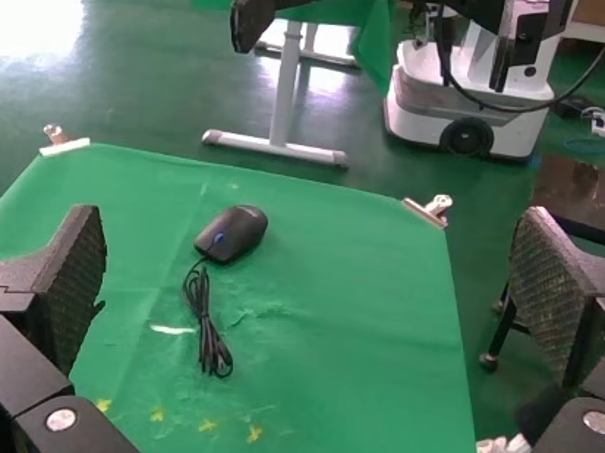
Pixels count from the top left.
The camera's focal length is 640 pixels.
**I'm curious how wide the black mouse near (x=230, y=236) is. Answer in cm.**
6.4 centimeters

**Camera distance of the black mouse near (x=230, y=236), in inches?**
32.4 inches

